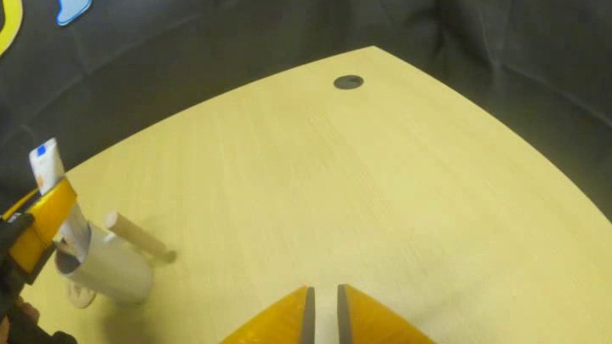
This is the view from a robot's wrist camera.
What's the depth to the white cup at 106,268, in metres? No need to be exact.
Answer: Relative to the camera, the white cup at 106,268 sits at a depth of 0.21 m.
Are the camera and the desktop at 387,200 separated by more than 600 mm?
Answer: no
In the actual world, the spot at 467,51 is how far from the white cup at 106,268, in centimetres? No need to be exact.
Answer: Taking depth into account, the spot at 467,51 and the white cup at 106,268 are 74 cm apart.
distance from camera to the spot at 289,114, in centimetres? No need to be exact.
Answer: The depth of the spot at 289,114 is 43 cm.
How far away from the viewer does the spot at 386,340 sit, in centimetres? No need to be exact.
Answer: The spot at 386,340 has a depth from the camera of 9 cm.
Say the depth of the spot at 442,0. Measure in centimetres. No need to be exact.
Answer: From the lens, the spot at 442,0 is about 46 cm away.
